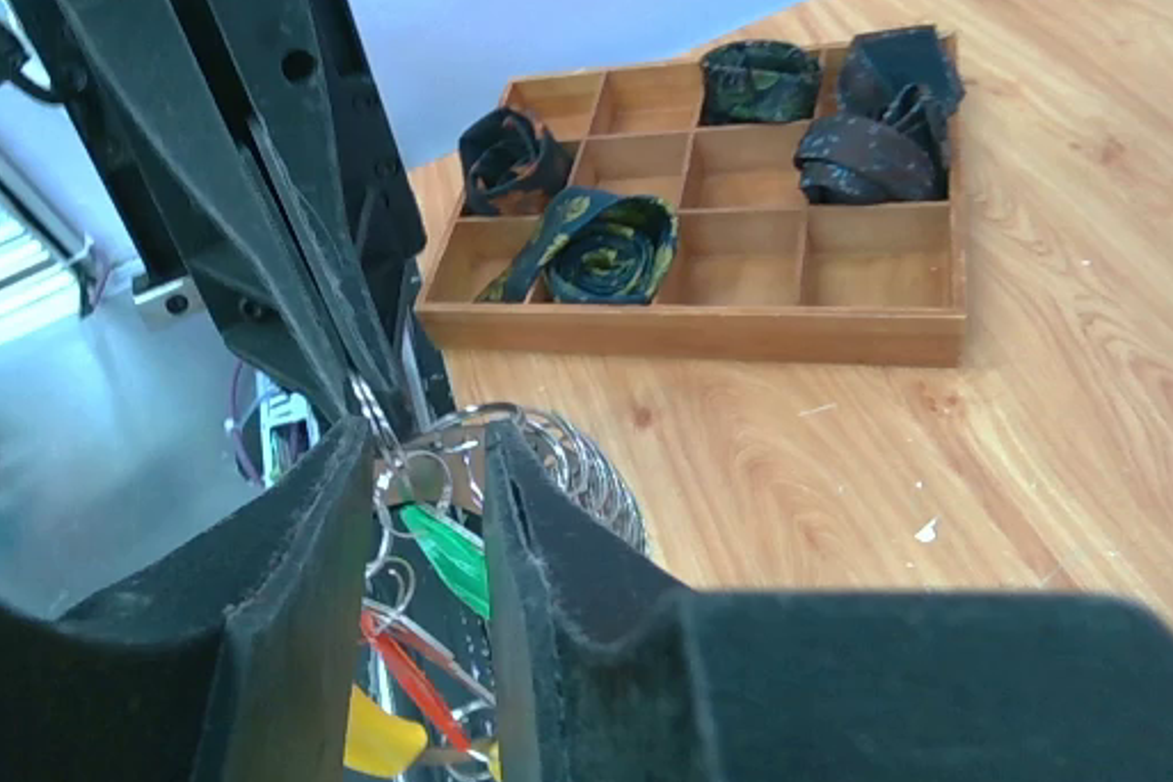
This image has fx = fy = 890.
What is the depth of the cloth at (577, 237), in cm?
60.9
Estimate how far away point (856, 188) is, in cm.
54.4
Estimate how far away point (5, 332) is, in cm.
87.8
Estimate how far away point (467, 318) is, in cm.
62.7
